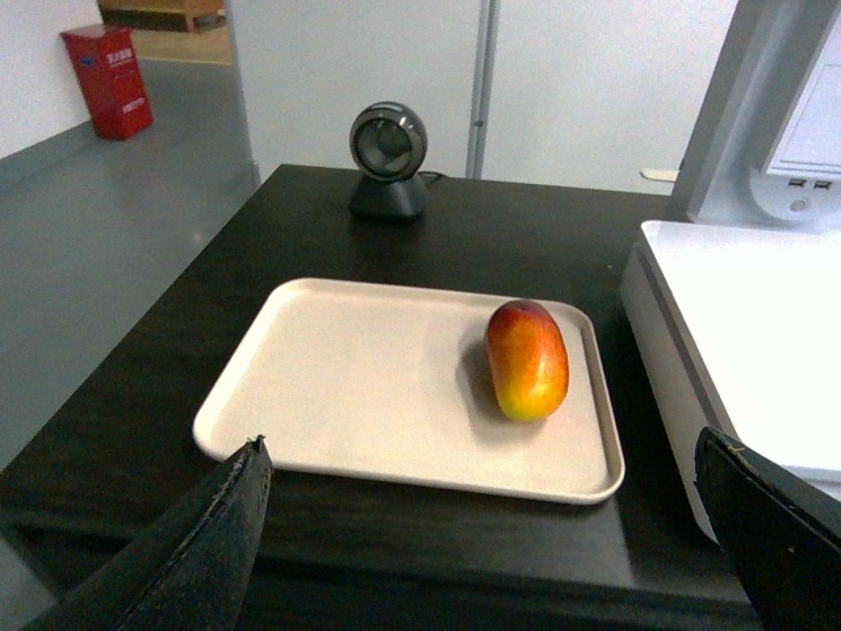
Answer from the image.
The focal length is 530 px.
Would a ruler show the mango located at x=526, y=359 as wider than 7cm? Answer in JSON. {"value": false}
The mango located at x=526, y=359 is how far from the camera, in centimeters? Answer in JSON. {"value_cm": 38.1}
